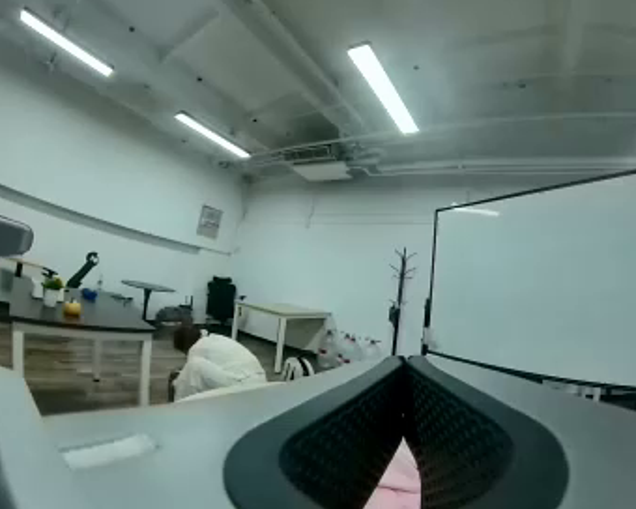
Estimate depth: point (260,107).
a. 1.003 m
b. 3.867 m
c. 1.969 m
b.
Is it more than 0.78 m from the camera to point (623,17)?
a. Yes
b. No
a.
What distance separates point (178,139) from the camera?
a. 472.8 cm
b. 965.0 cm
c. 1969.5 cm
a.
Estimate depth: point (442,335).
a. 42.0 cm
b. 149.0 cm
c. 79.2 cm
b.
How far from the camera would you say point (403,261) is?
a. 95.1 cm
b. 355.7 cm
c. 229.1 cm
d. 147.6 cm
b.
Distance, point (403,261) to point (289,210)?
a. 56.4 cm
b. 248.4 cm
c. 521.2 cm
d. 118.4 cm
b.
